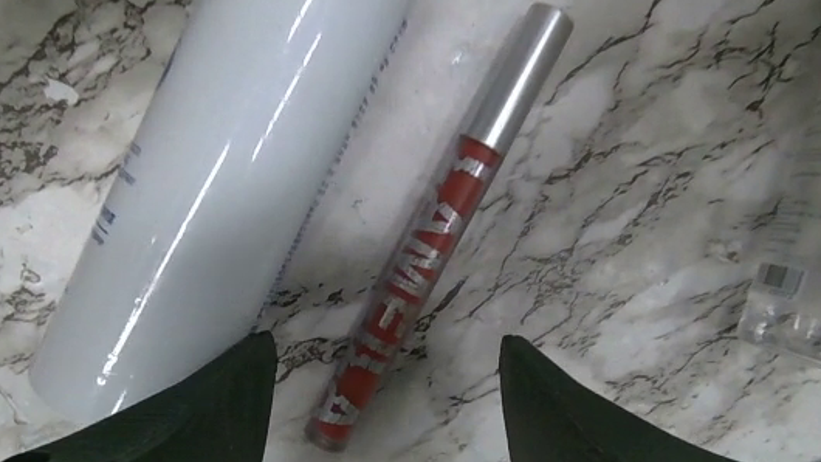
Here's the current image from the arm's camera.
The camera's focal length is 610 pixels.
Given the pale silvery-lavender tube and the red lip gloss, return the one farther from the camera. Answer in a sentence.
Of the pale silvery-lavender tube and the red lip gloss, the one sitting further away is the red lip gloss.
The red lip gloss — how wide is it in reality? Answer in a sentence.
The true width of the red lip gloss is 1.3 cm.
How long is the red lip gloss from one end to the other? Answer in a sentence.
The estimated length of the red lip gloss is 13.5 cm.
